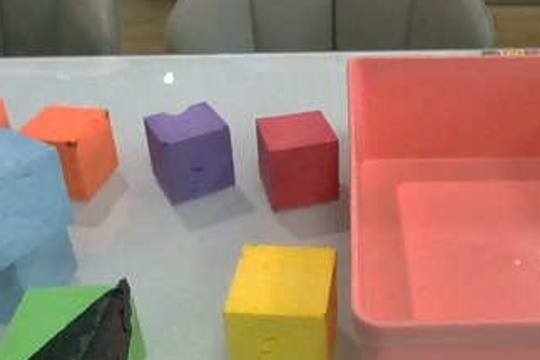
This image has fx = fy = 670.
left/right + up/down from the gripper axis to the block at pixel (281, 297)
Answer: 34 millimeters to the left, 201 millimeters down
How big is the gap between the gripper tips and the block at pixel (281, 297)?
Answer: Around 298 millimeters
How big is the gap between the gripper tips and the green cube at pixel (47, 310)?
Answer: Around 331 millimeters
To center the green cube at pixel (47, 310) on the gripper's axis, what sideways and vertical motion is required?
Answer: 167 millimeters to the left, 200 millimeters down
